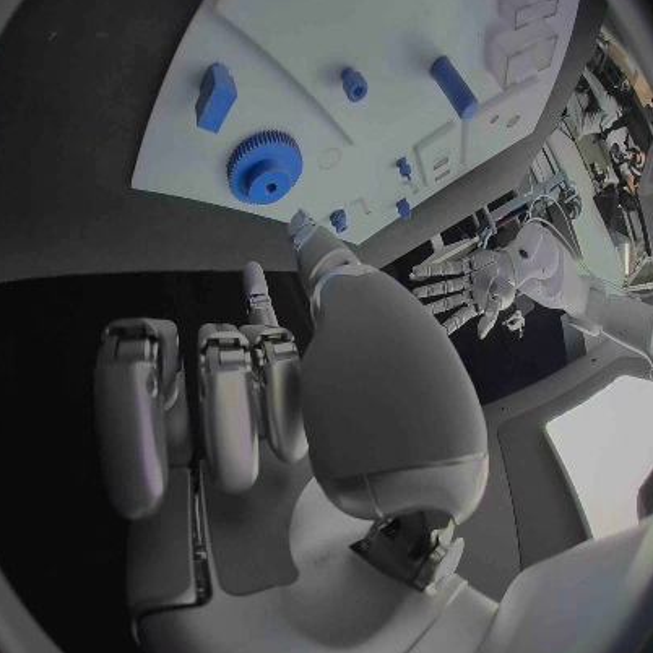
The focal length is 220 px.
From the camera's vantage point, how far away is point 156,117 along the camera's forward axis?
0.074 m

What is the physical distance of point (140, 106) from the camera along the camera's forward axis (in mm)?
65

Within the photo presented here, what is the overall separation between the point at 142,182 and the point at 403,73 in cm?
18.6

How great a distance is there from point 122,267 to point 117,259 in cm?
1.5

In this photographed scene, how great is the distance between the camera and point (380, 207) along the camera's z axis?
0.307m

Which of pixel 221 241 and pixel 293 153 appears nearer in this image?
pixel 293 153

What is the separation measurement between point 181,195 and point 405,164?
22.7 cm

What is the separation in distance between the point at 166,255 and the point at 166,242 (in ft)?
0.073

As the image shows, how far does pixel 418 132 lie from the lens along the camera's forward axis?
17.6 cm

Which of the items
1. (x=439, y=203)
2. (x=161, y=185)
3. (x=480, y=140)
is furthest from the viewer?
(x=439, y=203)

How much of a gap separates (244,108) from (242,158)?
28 mm

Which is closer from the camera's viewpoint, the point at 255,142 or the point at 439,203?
the point at 255,142

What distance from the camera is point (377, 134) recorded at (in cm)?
15.2

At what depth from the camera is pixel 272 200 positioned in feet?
0.521

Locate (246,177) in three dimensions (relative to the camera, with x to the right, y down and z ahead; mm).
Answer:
(-58, -86, 136)

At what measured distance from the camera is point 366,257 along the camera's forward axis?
0.541 metres

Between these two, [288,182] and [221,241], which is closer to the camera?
[288,182]

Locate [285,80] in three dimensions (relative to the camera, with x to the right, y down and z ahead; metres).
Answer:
(-0.022, -0.114, 0.092)

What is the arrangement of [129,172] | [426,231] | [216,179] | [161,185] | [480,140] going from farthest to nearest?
[426,231], [480,140], [216,179], [161,185], [129,172]

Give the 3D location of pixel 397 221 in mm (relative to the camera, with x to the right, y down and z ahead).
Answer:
(143, -164, 403)

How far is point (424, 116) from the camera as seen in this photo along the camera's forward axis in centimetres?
15.6

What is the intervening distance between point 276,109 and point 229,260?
193 millimetres

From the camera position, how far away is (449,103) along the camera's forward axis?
0.478ft
